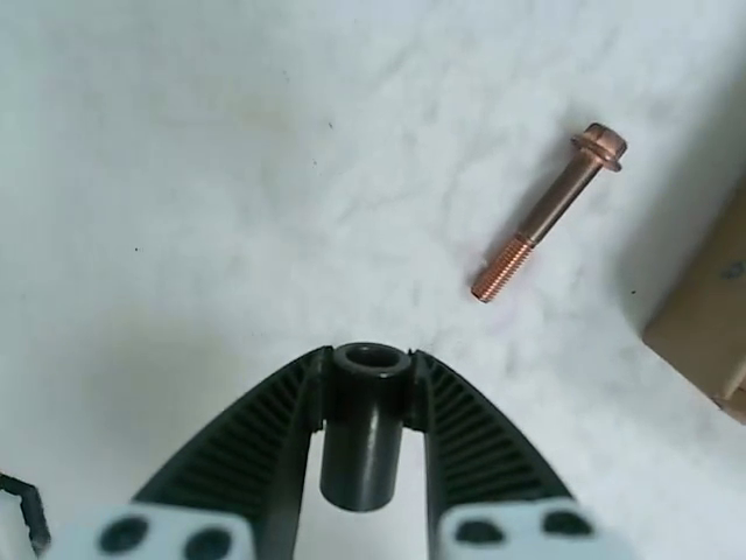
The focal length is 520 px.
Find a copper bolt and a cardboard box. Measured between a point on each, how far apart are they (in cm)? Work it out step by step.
Copper bolt: at (550, 210), depth ≈ 19.1 cm
Cardboard box: at (710, 319), depth ≈ 18.0 cm
Difference in the image plane ≈ 6.3 cm
Depth difference = 19.1 − 18.0 = 1.1 cm
Total distance = √(difference in the image plane² + depth difference²) = √(6.3² + 1.1²) = 6.4 cm
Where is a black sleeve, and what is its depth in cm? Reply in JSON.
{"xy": [364, 433], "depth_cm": 12.5}
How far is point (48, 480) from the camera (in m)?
0.238
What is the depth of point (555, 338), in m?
0.215
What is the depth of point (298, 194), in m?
0.202
